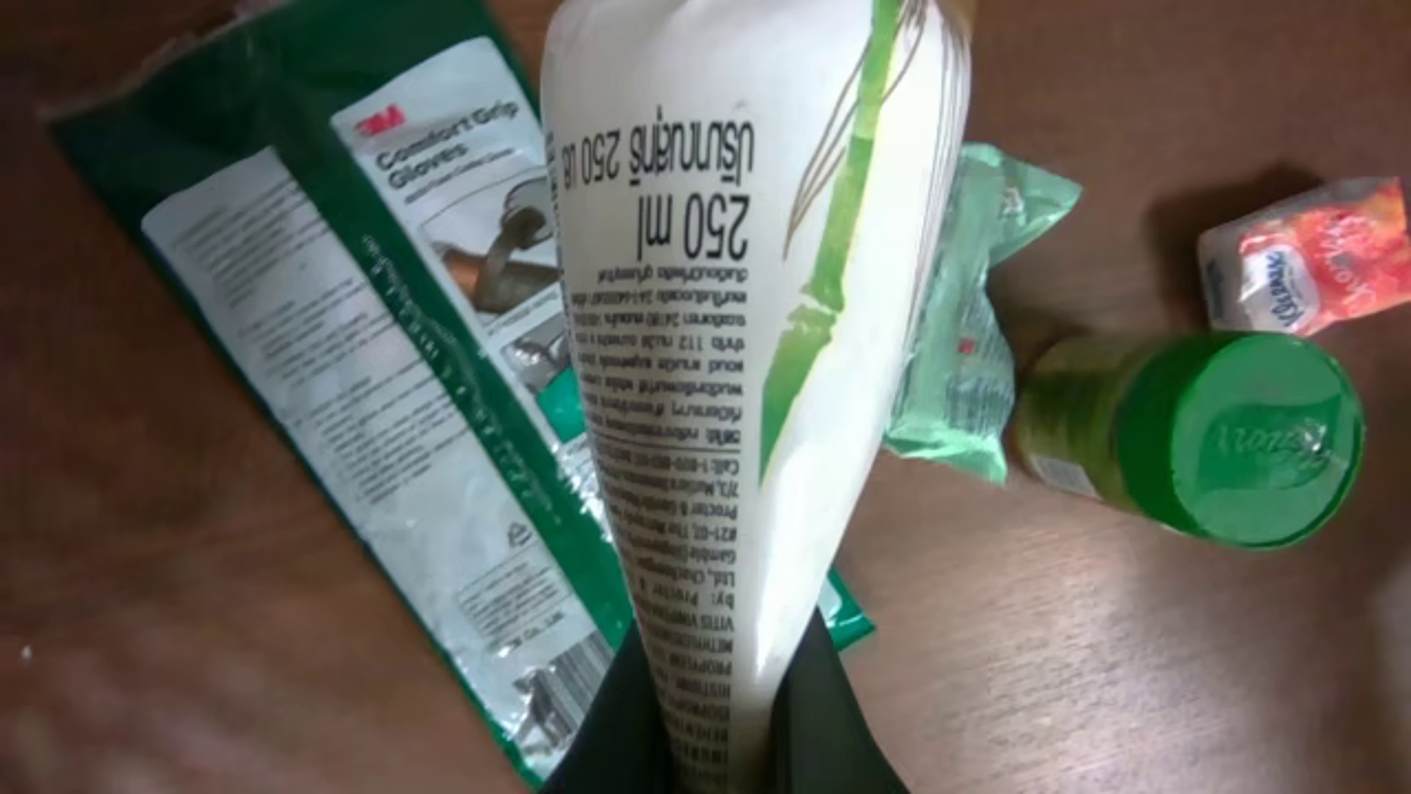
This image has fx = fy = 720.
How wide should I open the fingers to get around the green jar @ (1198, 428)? Roughly 6.0 centimetres.
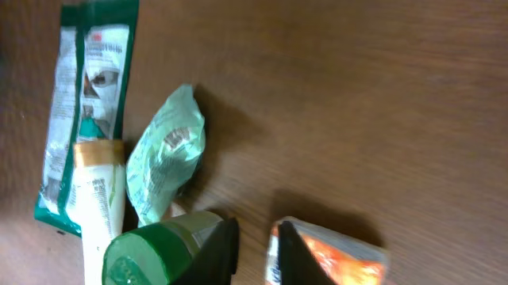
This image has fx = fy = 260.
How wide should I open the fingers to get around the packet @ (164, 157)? Roughly 6.0 centimetres.
